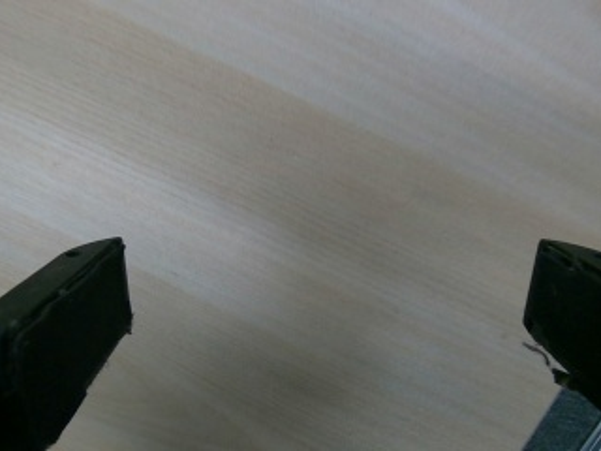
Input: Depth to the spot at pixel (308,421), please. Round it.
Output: 6 inches
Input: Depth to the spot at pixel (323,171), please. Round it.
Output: 6 inches
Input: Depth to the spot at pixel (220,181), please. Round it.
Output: 6 inches
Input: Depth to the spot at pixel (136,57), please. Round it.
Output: 6 inches
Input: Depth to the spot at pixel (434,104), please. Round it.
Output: 5 inches
